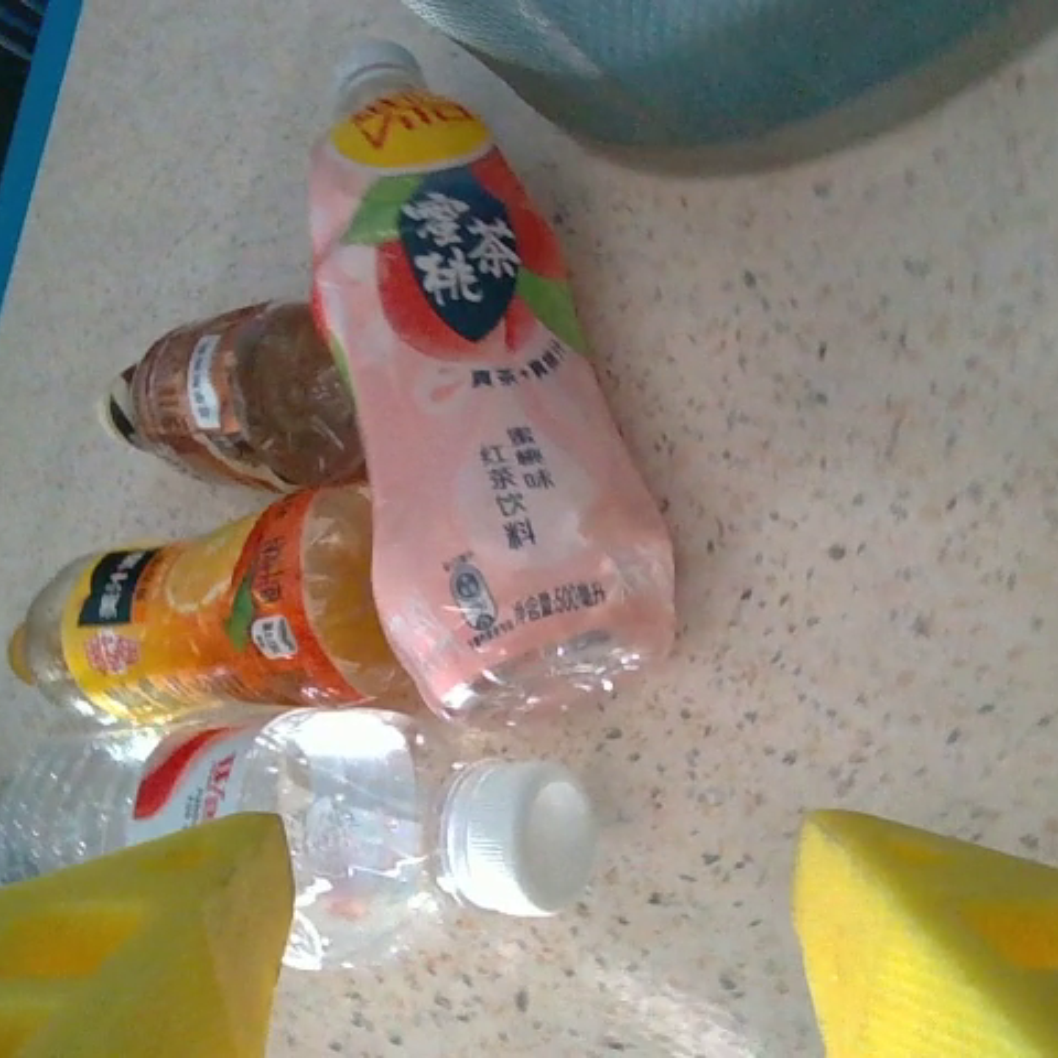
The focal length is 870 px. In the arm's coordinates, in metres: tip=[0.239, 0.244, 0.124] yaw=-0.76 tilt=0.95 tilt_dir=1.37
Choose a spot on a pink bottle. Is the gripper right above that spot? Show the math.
Pink bottle: pixel (479, 441)
Going straight down, the gripper lands at: (861, 830)
Offset right in the image ≈ -0.054 m
Offset up in the image ≈ 0.081 m
Image right, in the arm's axes = (cos(yaw), sin(yaw)) = (cos(-0.76), sin(-0.76)) = (0.725, -0.689)
Image up, in the arm's axes = (-sin(yaw), cos(yaw)) = (0.689, 0.725)
Move = offset right * image right + offset up * image up = -0.054 * (0.725, -0.689) + 0.081 * (0.689, 0.725) = (0.017, 0.096) m
Goal = tip + move = (0.239, 0.244) + (0.017, 0.096) = (0.256, 0.340) m
Distance to move = sqrt(0.017^2 + 0.096^2) = 0.097 m
Lined up (within 0.02 m)? 0.097 >= 0.02, so no
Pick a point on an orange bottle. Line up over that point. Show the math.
Orange bottle: pixel (197, 620)
Going straight down, the gripper lands at: (861, 830)
Offset right in the image ≈ -0.153 m
Offset up in the image ≈ 0.055 m
Image right, in the arm's axes = (cos(yaw), sin(yaw)) = (cos(-0.76), sin(-0.76)) = (0.725, -0.689)
Image up, in the arm's axes = (-sin(yaw), cos(yaw)) = (0.689, 0.725)
Move = offset right * image right + offset up * image up = -0.153 * (0.725, -0.689) + 0.055 * (0.689, 0.725) = (-0.073, 0.145) m
Goal = tip + move = (0.239, 0.244) + (-0.073, 0.145) = (0.166, 0.389) m
Distance to move = sqrt((-0.073)^2 + 0.145^2) = 0.162 m
Lined up already (within 0.02 m)? 0.162 >= 0.02, so no
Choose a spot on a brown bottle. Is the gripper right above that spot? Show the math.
Brown bottle: pixel (236, 397)
Going straight down, the gripper lands at: (861, 830)
Offset right in the image ≈ -0.139 m
Offset up in the image ≈ 0.116 m
Image right, in the arm's axes = (cos(yaw), sin(yaw)) = (cos(-0.76), sin(-0.76)) = (0.725, -0.689)
Image up, in the arm's axes = (-sin(yaw), cos(yaw)) = (0.689, 0.725)
Move = offset right * image right + offset up * image up = -0.139 * (0.725, -0.689) + 0.116 * (0.689, 0.725) = (-0.021, 0.180) m
Goal = tip + move = (0.239, 0.244) + (-0.021, 0.180) = (0.218, 0.424) m
Distance to move = sqrt((-0.021)^2 + 0.180^2) = 0.181 m
Lined up (within 0.02 m)? 0.181 >= 0.02, so no
